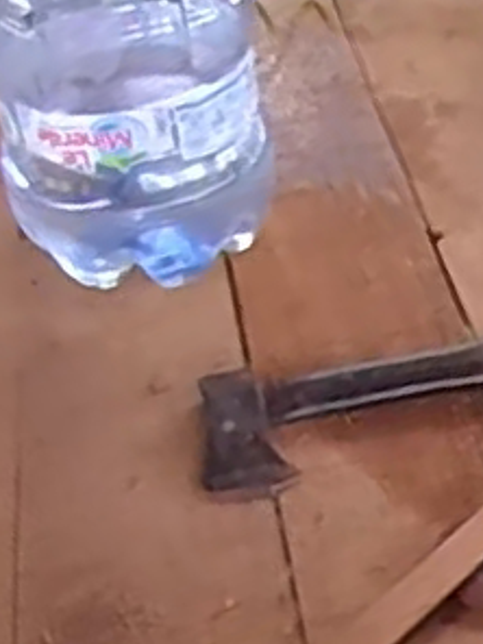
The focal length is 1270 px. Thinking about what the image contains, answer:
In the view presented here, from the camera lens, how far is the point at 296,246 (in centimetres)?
120.0

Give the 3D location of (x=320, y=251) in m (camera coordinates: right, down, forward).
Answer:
(0.075, -0.067, 1.196)

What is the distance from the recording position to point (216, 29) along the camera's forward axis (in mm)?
1125

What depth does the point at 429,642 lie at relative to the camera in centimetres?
84.4

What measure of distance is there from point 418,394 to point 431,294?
0.416ft

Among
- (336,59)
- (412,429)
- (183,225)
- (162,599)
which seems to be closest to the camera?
(162,599)

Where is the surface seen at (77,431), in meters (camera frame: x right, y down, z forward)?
(-0.132, 0.089, 1.049)

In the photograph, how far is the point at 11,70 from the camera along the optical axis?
115.7 centimetres

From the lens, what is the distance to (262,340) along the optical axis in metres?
1.093

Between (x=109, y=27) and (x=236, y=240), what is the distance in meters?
0.220

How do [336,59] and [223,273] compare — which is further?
[336,59]

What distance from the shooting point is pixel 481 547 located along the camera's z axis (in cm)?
89.0

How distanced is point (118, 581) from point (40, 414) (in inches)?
7.74

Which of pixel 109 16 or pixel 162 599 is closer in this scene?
pixel 162 599

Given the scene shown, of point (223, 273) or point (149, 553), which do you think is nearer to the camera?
point (149, 553)

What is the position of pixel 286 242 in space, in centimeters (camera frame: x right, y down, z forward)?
(4.2, -7.5, 119.9)

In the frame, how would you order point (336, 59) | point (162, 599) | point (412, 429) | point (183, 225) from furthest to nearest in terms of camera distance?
point (336, 59) > point (183, 225) > point (412, 429) > point (162, 599)

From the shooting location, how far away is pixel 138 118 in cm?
102.6

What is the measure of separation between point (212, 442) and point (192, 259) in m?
0.230

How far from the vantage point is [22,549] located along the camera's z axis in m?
0.957

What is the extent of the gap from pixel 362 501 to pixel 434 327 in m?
0.204

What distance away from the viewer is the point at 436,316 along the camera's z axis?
3.592 feet

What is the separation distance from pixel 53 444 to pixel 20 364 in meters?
0.102
